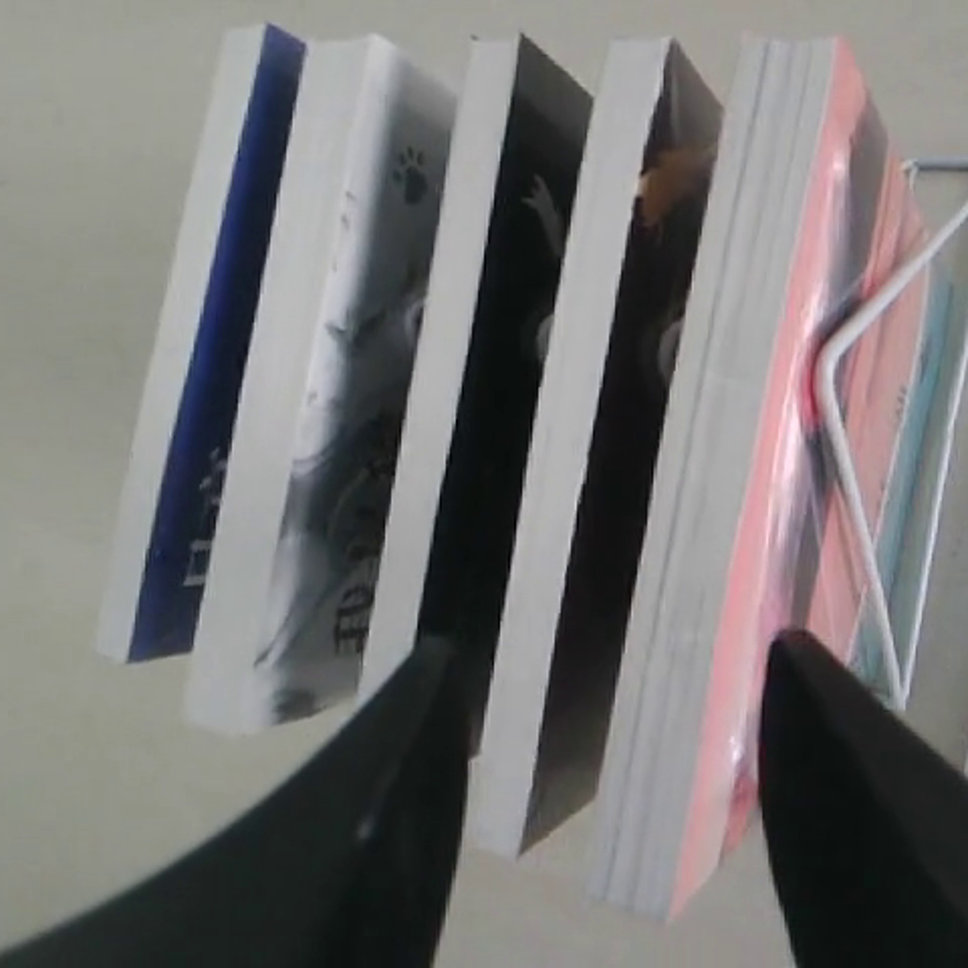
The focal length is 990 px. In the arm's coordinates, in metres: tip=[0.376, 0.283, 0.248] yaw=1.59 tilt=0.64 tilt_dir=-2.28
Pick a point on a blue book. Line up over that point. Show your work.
Blue book: pixel (196, 382)
Spot straight below the gripper: (747, 657)
Offset right in the image ≈ -0.129 m
Offset up in the image ≈ 0.048 m
Image right, in the arm's axes = (cos(yaw), sin(yaw)) = (cos(1.59), sin(1.59)) = (-0.019, 1.000)
Image up, in the arm's axes = (-sin(yaw), cos(yaw)) = (-1.000, -0.019)
Move = offset right × image right + offset up × image up = -0.129 × (-0.019, 1.000) + 0.048 × (-1.000, -0.019) = (-0.046, -0.130) m
Goal = tip + move = (0.376, 0.283) + (-0.046, -0.130) = (0.330, 0.153) m
Distance to move = √((-0.046)² + (-0.130)²) = 0.138 m
Already lined up (within 0.02 m)? 0.138 ≥ 0.02, so no
